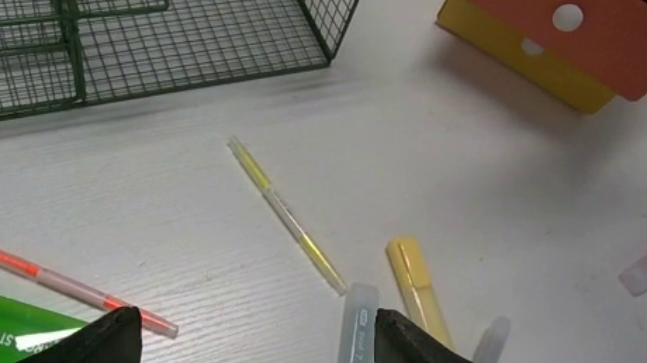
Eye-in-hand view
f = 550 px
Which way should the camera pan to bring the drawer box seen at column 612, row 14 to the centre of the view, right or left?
right

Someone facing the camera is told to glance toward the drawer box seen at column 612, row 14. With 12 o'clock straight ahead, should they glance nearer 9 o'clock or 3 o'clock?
9 o'clock

